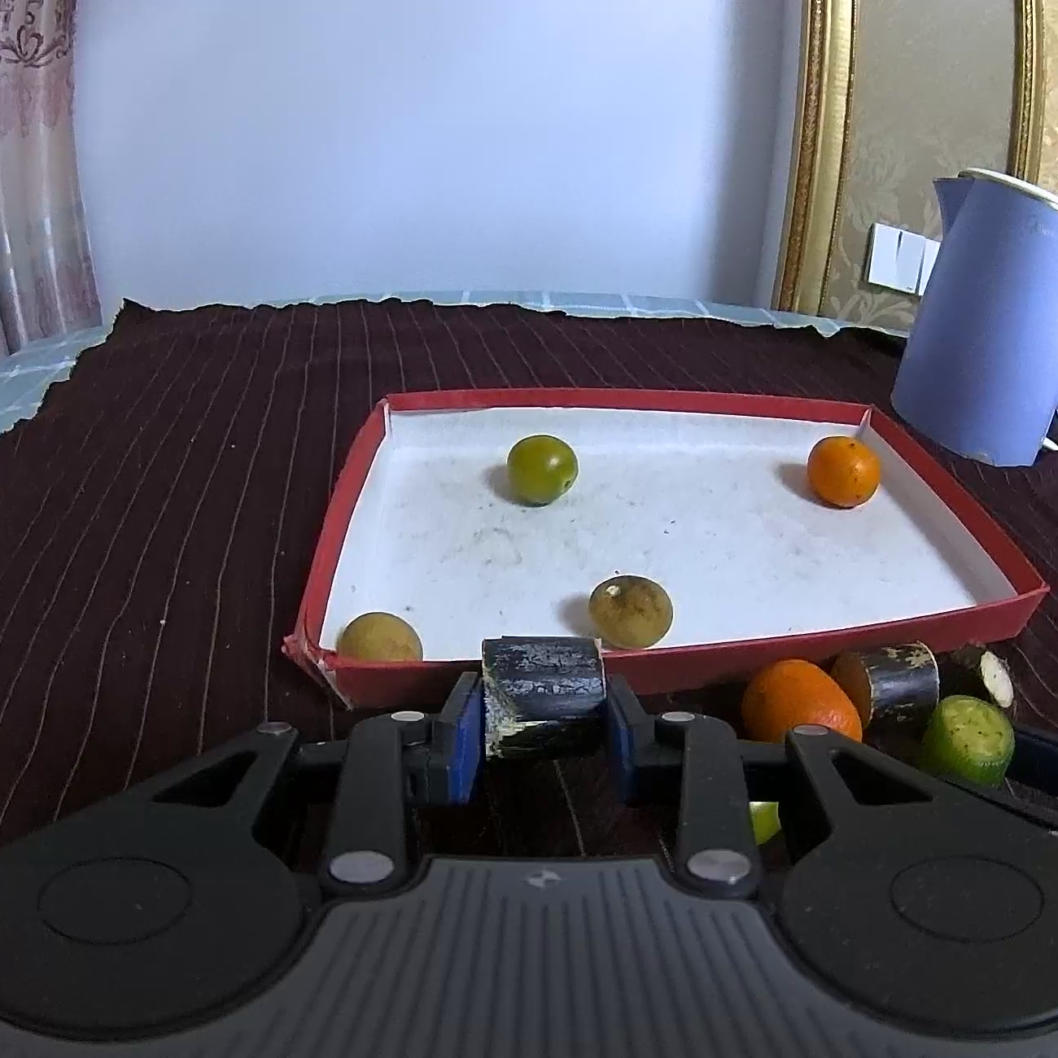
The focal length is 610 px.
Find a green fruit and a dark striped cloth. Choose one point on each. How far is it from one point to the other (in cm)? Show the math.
Green fruit: at (542, 469), depth ~ 29.2 cm
Dark striped cloth: at (141, 488), depth ~ 30.5 cm
Gap across the image ~ 23.9 cm
Depth gap = 30.5 - 29.2 = 1.3 cm
Distance = sqrt(gap across the image**2 + depth gap**2) = sqrt(23.9**2 + 1.3**2) = 23.9 cm
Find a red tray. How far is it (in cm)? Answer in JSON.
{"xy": [710, 655], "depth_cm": 19.3}
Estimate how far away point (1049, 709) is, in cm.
19.9
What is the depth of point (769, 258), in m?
0.767
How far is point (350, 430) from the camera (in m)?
0.364
